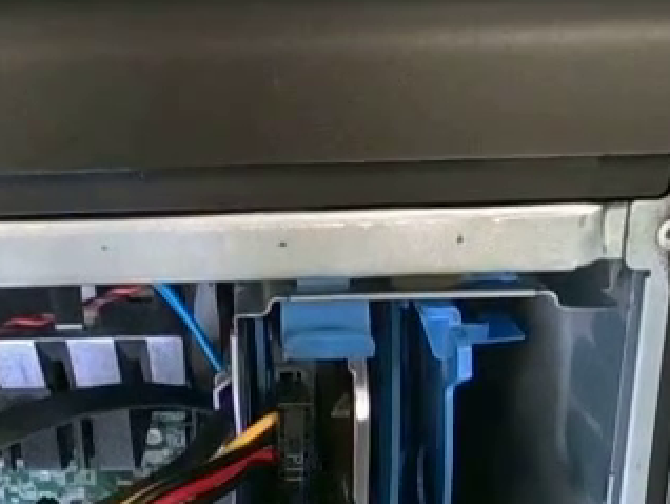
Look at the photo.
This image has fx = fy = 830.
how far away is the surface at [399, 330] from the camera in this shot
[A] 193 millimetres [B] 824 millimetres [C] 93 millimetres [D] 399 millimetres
A
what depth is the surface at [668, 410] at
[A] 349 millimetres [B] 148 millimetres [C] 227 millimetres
B
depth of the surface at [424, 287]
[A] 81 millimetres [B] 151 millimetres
B
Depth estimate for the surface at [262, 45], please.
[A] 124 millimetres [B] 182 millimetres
A
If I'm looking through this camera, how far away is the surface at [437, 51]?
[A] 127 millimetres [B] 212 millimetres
A
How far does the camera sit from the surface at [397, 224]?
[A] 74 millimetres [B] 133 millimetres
B
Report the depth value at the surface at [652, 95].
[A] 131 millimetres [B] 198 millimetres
A
